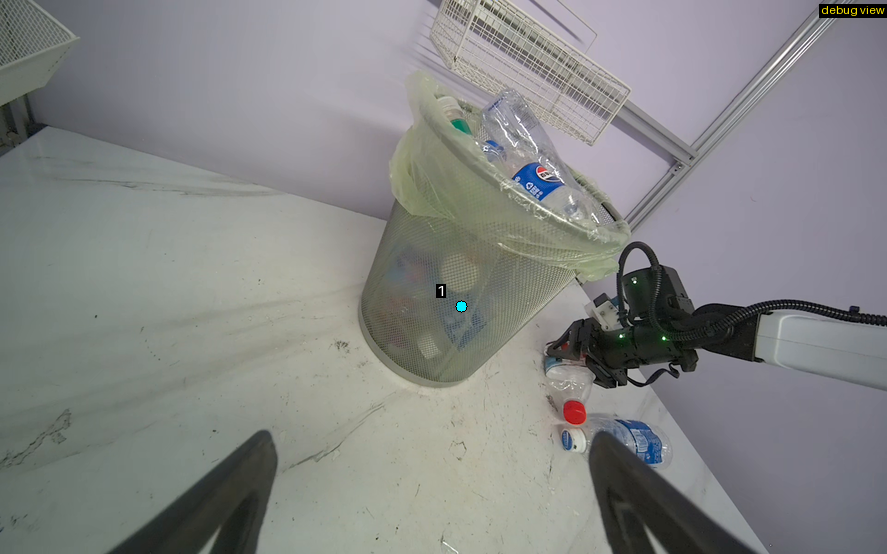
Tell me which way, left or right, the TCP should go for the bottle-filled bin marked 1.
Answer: right
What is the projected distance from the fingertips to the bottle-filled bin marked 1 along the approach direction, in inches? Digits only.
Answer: 8.9
